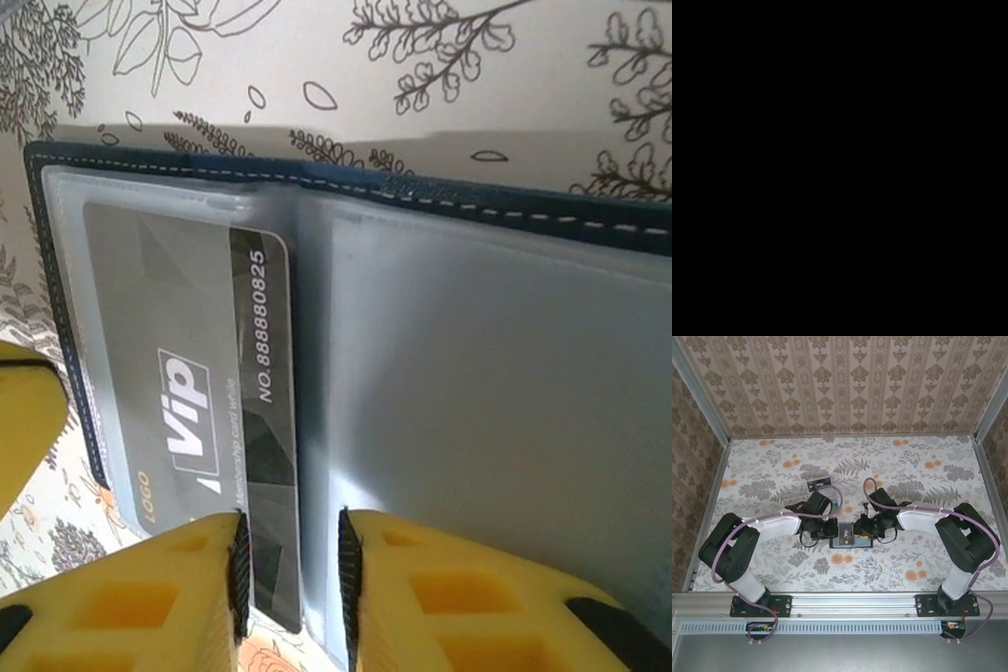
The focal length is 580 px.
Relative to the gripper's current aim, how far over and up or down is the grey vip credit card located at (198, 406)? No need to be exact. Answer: 2 cm left and 1 cm up
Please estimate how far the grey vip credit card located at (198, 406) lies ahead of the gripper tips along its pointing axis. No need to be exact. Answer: Roughly 3 cm
